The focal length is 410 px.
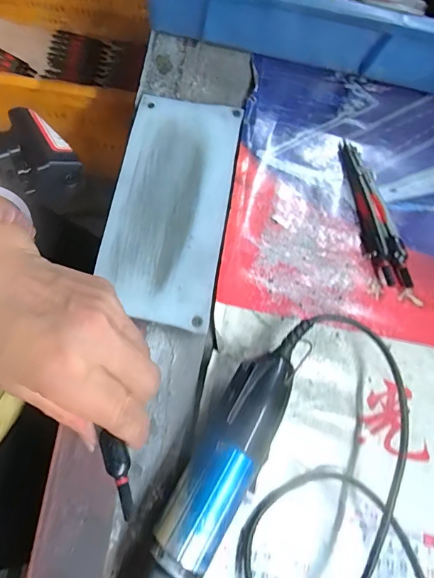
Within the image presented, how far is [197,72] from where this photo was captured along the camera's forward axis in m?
0.37

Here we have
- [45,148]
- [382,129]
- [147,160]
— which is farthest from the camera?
[382,129]

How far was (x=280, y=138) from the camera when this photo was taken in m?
0.37

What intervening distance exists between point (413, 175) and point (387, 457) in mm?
234

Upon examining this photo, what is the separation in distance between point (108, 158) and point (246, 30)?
425 millimetres

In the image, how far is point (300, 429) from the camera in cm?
33.1

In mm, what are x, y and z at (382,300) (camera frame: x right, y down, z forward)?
(128, 3, 356)

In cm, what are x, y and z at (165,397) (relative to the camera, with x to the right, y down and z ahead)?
(-4.1, 7.5, 31.4)

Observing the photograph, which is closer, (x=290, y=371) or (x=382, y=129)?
(x=290, y=371)

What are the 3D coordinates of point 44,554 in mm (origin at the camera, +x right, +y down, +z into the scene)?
(-117, 172, 286)

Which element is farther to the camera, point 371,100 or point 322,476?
point 371,100

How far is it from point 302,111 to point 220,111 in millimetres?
78

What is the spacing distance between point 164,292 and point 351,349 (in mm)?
151

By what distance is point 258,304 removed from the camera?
1.108 feet

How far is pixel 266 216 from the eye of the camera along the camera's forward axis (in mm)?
352

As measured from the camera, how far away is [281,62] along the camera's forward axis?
38.4 centimetres

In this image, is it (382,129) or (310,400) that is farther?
(382,129)

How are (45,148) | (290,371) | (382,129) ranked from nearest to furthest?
(45,148) → (290,371) → (382,129)

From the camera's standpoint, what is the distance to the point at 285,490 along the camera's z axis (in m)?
0.32

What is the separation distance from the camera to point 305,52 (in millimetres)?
367

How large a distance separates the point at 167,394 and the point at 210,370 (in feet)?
0.12

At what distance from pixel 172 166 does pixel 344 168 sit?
154mm

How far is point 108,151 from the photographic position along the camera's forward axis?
694 millimetres
